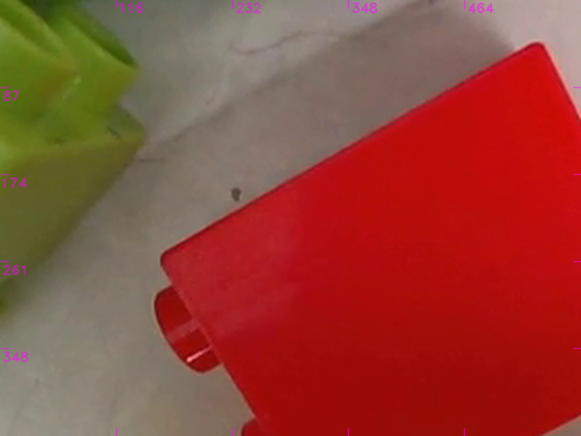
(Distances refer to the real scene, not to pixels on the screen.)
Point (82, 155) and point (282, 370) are 0.025 meters apart.
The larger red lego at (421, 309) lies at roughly 0.072 meters from the camera.
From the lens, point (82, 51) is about 0.074 meters away.
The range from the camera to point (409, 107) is 0.084 meters.
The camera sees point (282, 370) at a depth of 0.074 meters.
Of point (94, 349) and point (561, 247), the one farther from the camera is point (94, 349).
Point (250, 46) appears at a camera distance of 0.085 meters.
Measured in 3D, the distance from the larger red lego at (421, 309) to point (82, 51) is 0.036 meters.
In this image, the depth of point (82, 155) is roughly 0.071 meters.
